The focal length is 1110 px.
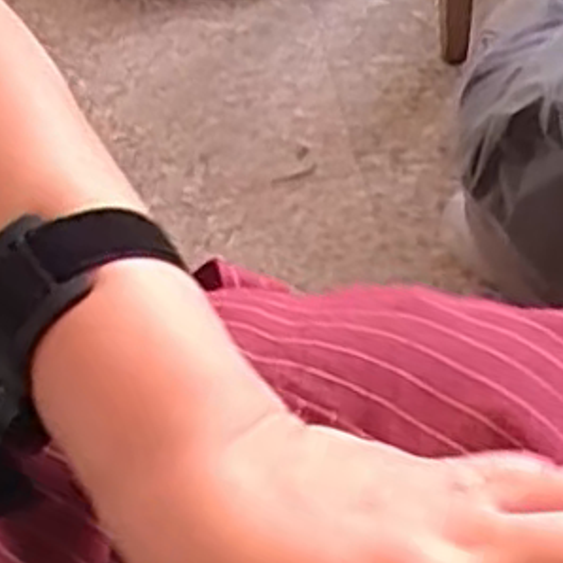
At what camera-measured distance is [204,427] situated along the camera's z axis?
302 mm

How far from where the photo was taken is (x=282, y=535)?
0.938ft

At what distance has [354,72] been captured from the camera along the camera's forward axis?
116.6cm

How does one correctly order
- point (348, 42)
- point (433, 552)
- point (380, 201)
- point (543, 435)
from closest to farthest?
point (433, 552) → point (543, 435) → point (380, 201) → point (348, 42)

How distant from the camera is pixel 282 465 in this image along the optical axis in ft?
1.002

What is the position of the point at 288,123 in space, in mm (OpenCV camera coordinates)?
(7, -162, 1134)

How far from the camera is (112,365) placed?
1.017 feet

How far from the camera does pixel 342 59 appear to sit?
117.3 cm

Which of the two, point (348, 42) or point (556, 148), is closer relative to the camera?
point (556, 148)

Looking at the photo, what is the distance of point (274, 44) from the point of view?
47.95 inches

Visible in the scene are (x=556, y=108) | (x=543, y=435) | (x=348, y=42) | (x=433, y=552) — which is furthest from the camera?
(x=348, y=42)

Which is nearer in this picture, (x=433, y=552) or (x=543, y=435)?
(x=433, y=552)

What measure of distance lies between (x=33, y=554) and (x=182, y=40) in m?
0.935

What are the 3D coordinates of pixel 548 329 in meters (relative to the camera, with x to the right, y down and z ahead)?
(0.093, 0.017, 0.387)

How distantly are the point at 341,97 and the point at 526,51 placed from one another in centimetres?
32.4

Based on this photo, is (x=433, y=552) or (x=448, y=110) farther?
(x=448, y=110)

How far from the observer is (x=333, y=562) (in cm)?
28.1

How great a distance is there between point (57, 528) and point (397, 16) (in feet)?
3.067

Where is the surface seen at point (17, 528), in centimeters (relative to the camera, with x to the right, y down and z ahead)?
(-8.9, 8.3, 38.4)

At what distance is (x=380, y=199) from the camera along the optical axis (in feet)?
3.457

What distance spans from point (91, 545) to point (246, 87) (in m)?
0.866

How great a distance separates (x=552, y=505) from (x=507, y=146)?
0.535m

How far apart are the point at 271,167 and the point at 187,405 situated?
0.819m
